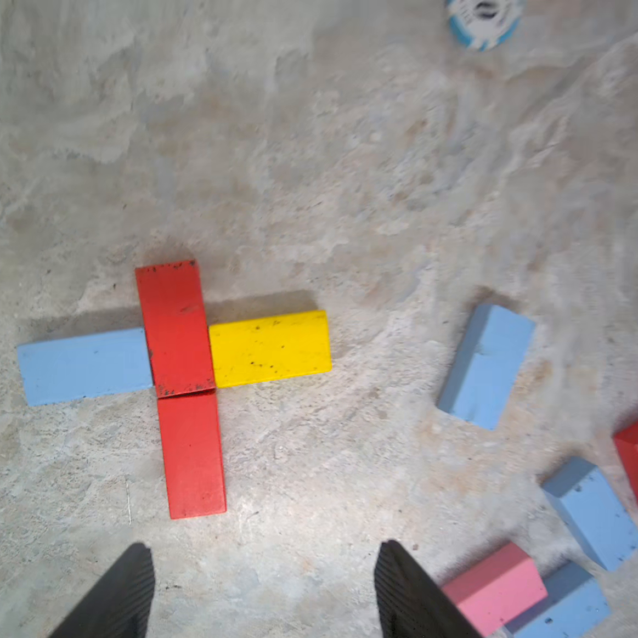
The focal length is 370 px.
Q: Would the gripper have to move left or right to meet the light blue block near (100, 364)?
A: right
B: left
A: B
Q: Is the gripper going to be short of the light blue block near (100, 364) even after moving 6.2 inches in the direction it points?
A: No
B: Yes
A: A
Q: I'd like the distance from the camera to the yellow block near (268, 348).
A: 10.4 inches
B: 7.1 inches
A: B
